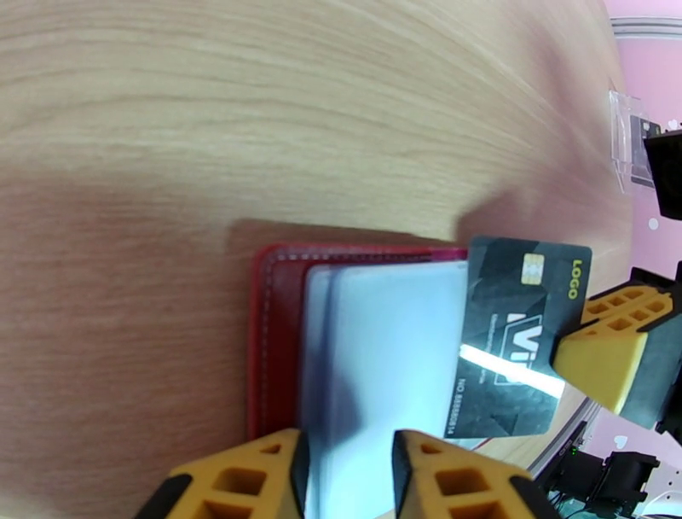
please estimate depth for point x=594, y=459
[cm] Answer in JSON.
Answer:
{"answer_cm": 32.1}
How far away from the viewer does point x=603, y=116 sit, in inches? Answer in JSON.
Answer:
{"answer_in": 10.7}
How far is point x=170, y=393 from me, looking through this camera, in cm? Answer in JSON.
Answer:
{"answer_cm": 7.3}
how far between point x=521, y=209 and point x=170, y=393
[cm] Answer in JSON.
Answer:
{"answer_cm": 16.3}
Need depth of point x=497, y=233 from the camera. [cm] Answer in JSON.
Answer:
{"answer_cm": 14.5}
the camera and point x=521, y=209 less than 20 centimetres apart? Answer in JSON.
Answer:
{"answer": true}
